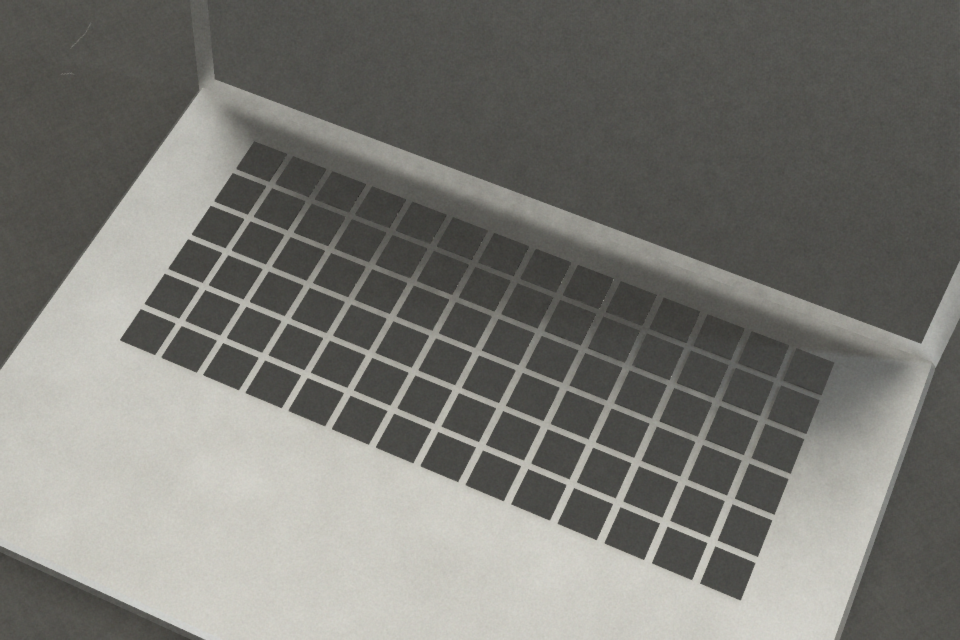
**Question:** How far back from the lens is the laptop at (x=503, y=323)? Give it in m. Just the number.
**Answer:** 0.649

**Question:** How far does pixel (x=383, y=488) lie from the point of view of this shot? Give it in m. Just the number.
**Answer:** 0.610

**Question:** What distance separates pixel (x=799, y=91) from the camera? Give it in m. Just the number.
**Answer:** 0.572

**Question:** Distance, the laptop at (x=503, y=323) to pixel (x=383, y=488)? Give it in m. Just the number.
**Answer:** 0.087

